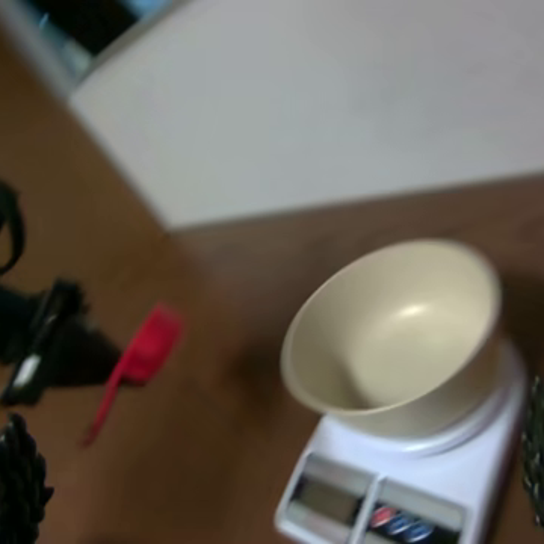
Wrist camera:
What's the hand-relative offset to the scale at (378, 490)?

In the tool frame, the scale at (378, 490) is offset from the fingertips by 82 mm to the right, 223 mm down and 186 mm forward.

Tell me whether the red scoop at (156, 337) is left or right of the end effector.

In the photo, the red scoop at (156, 337) is found to the left of the gripper.

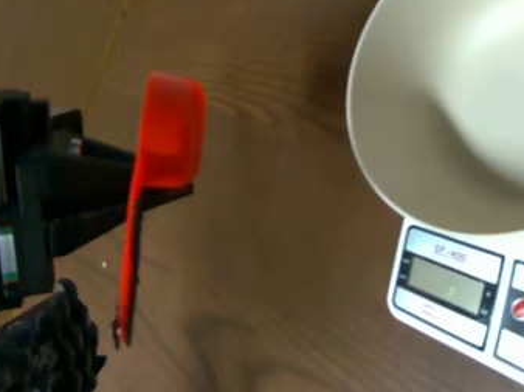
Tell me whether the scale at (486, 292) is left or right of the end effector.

In the photo, the scale at (486, 292) is found to the right of the gripper.

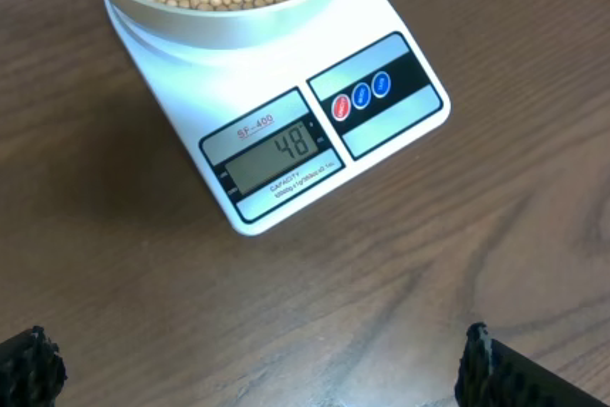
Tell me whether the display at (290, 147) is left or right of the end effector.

In the photo, the display at (290, 147) is found to the right of the gripper.

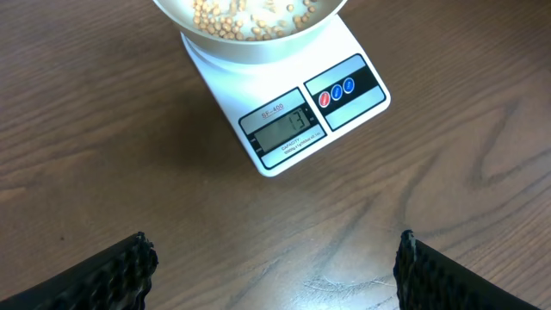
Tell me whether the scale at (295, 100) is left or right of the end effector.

In the photo, the scale at (295, 100) is found to the right of the gripper.

